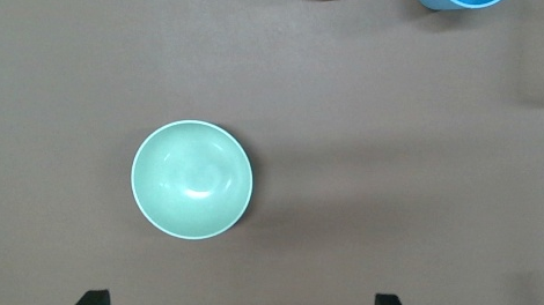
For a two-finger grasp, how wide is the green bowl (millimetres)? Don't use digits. one hundred thirty-eight millimetres
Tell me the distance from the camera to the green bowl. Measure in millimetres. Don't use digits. five hundred forty-three millimetres
